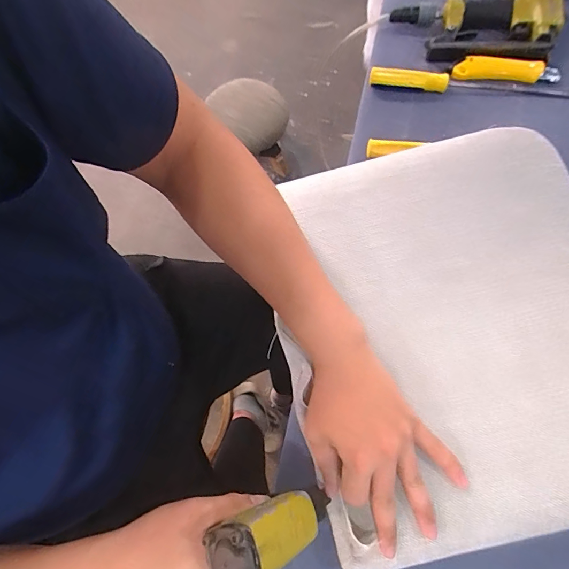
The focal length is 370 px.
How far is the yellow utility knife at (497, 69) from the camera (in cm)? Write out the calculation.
Edges: (450, 69), (559, 74)
Actual size across the view ≈ 16.4 cm
Size in pixels = √((559 - 450)² + (74 - 69)²) = 109 px
Depth = focal length · actual size / size in pixels = 370 · 16.4 / 109 = 55.7 cm
